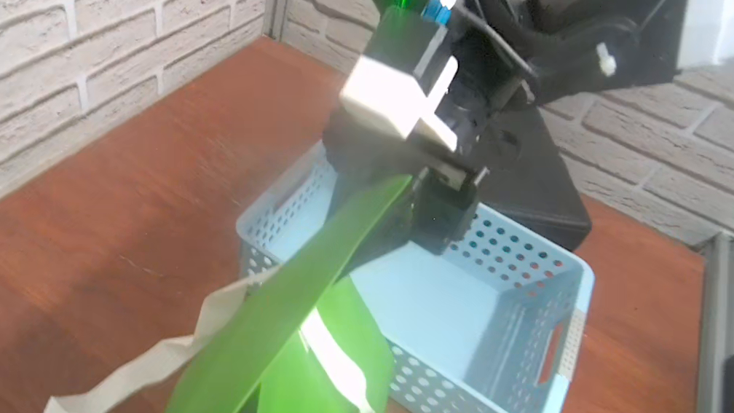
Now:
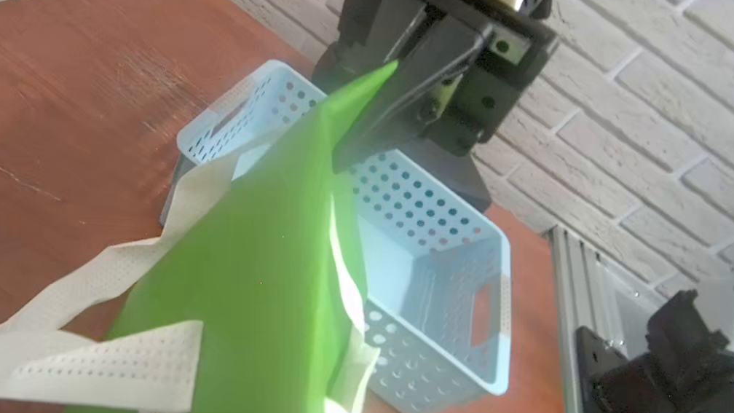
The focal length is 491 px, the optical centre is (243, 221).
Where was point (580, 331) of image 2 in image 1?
[733, 360]
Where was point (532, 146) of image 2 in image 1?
[666, 150]
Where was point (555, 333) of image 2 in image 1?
[693, 363]
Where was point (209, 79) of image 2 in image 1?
[292, 145]
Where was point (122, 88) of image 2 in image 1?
[215, 172]
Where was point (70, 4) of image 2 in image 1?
[176, 107]
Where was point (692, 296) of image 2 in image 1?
out of view
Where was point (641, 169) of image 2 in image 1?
out of view
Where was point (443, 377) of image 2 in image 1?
out of view
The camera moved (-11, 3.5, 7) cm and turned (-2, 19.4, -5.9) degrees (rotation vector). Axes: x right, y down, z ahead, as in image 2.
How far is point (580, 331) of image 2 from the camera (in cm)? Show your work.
Same point in image 1: (733, 360)
Lens distortion: small, but non-square pixels can throw off triangulation
Depth by eye ≈ 58.8 cm
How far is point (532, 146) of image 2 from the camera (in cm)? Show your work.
Same point in image 1: (666, 150)
Lens distortion: small
Corrected for the turn = (666, 150) rotated by (2, -19.4, 5.9) degrees = (441, 176)
Disparity in x = 441 - 532 = -91 px
Pixels from centre = 441 - 243 = 198 px
Depth = (focal length · move right - pixels from centre · move ahead) / disparity = (491 · (-11) - 198 · 7) / (-91) = (-5401 - 1386) / (-91) = -6787 / (-91) = 74.6 cm
